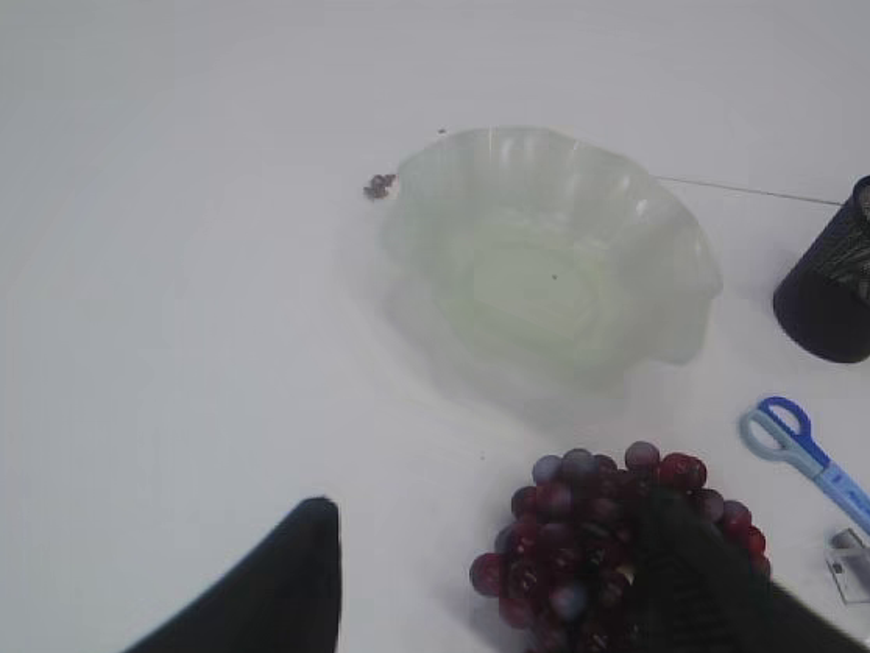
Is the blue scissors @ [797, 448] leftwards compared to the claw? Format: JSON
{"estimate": false}

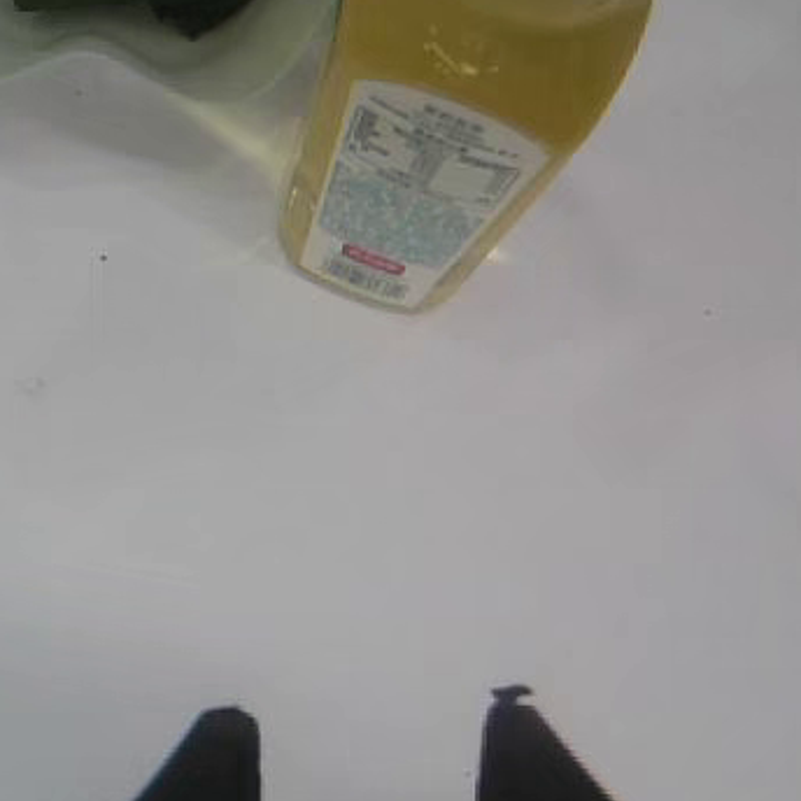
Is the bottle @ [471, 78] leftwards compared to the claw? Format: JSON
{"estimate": false}

